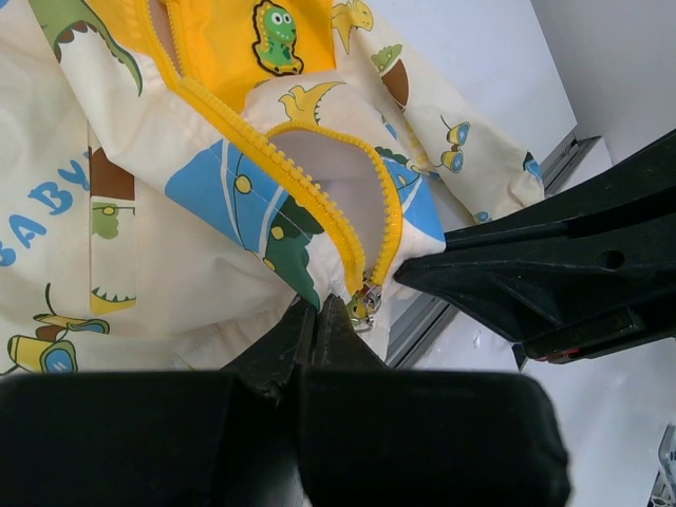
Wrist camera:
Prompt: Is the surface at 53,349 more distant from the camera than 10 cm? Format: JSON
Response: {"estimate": true}

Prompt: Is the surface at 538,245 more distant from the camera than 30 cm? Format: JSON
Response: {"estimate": false}

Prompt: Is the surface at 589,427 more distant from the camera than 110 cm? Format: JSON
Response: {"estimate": false}

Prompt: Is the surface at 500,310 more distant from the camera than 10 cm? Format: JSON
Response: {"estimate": true}

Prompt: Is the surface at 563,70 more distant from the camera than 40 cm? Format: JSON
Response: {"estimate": true}

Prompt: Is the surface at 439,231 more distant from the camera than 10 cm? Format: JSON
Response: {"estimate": true}

